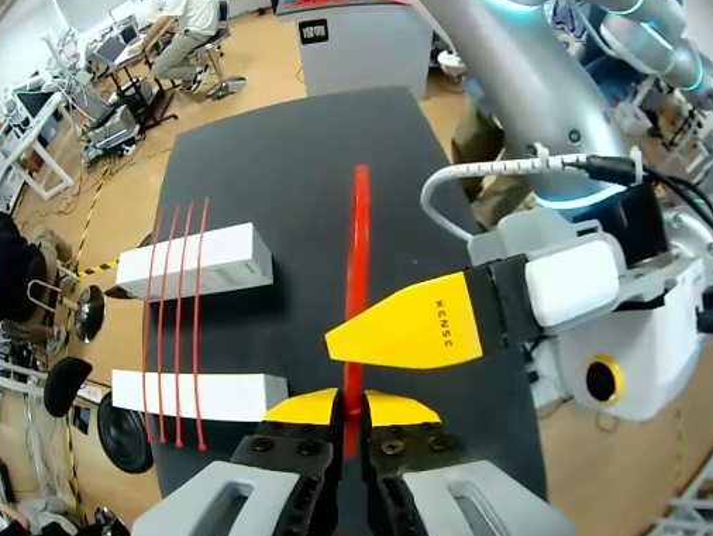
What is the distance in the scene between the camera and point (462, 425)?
40.5cm

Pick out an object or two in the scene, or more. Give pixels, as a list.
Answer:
- thin red plastic strap (358, 239)

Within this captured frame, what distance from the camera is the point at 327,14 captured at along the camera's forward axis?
1.161m

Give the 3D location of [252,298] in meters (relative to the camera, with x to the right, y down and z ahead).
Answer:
(-0.181, 0.054, 0.500)

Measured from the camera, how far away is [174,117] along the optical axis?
6.450 ft

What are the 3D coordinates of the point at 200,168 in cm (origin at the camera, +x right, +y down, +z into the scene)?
(-38.4, -24.4, 63.7)

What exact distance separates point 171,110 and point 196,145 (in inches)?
84.63

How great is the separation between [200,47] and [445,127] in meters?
1.846

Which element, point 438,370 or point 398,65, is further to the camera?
point 398,65

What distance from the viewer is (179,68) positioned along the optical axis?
1.542 m

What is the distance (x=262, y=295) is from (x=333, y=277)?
5.04 inches

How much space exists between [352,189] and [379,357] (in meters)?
0.530

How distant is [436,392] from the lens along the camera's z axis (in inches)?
16.91

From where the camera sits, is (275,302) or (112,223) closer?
(275,302)

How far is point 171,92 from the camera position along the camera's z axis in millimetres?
2165

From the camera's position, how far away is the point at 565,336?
13.4 cm

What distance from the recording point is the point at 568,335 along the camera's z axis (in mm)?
131
